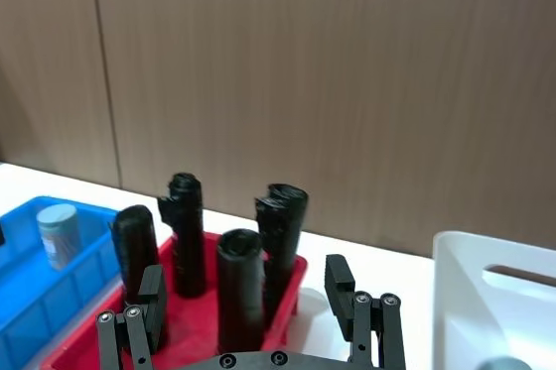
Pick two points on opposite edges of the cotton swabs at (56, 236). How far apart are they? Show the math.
Actual span ≈ 4.6 cm
Opposite edges: (42, 239), (78, 233)
Apparent span = √((78 − 42)² + (239 − 233)²) = 36 px
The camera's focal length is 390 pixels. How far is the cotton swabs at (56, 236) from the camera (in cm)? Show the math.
Depth = focal length × actual span / apparent span = 390 × 4.6 / 36 = 49.8 cm
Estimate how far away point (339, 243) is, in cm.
60.0
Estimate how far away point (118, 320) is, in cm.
13.6
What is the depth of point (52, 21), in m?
0.693
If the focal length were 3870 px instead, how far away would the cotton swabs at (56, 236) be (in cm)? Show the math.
Depth = focal length × actual span / apparent span = 3870 × 4.6 / 36 = 494.5 cm
